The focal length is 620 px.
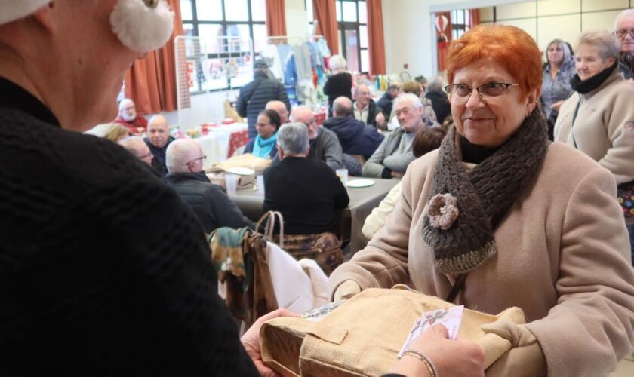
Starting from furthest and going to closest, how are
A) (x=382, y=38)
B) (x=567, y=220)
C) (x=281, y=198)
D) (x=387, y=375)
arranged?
(x=382, y=38), (x=281, y=198), (x=567, y=220), (x=387, y=375)

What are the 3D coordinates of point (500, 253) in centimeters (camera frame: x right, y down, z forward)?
(45, 16, 152)

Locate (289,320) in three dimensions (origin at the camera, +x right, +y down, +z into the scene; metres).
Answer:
(-0.06, 0.28, 1.29)

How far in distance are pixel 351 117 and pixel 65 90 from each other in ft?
18.7

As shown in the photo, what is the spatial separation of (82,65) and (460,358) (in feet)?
2.51

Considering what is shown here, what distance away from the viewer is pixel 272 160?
5352 millimetres

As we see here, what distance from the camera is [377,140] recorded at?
5984mm

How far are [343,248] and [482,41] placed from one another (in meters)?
2.97

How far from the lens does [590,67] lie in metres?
3.53

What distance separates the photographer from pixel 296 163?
13.1 ft

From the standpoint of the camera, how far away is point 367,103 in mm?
8258

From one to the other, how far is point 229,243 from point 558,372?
2.07 meters

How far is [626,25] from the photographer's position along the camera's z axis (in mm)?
3912

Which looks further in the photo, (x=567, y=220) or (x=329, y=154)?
(x=329, y=154)

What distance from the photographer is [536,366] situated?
131 cm

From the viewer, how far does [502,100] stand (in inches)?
64.3

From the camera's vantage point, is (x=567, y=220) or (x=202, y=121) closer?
(x=567, y=220)

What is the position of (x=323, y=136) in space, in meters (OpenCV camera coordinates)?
(0.06, -0.45, 5.46)

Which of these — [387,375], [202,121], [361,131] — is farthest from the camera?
[202,121]

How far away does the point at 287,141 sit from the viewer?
157 inches

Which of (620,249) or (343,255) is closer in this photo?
(620,249)

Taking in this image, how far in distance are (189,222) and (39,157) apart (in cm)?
13

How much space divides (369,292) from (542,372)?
0.41 m
